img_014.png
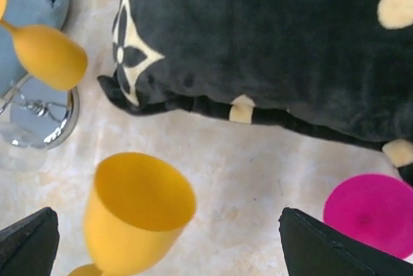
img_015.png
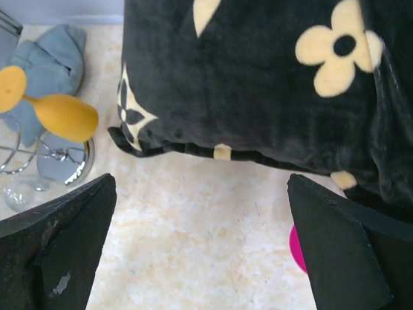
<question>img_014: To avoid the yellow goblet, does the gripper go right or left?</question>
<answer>Right</answer>
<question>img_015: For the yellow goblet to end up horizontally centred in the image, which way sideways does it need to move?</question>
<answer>Right</answer>
